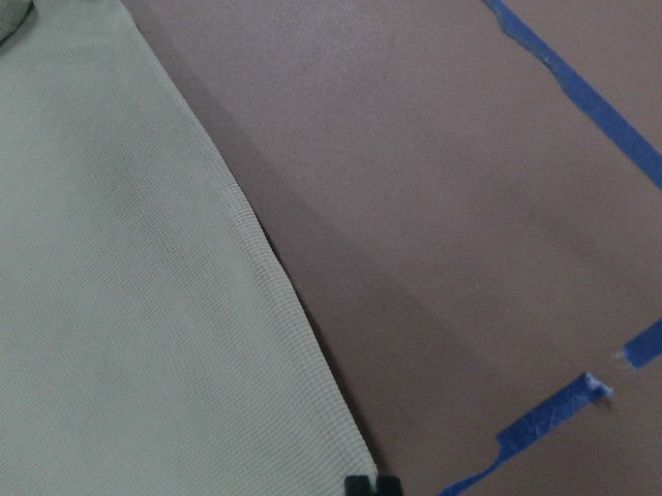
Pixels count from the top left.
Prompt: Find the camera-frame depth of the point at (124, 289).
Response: Around 0.244 meters

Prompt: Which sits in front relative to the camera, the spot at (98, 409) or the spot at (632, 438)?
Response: The spot at (632, 438)

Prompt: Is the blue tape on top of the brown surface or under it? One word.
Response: On

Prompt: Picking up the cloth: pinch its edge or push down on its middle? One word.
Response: Pinch

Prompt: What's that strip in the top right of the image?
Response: It's a strip of blue tape.

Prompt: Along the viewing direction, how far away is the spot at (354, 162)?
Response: Around 0.229 meters

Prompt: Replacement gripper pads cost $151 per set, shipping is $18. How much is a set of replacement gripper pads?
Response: $151 per set

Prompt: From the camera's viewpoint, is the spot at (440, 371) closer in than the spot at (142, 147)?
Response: Yes

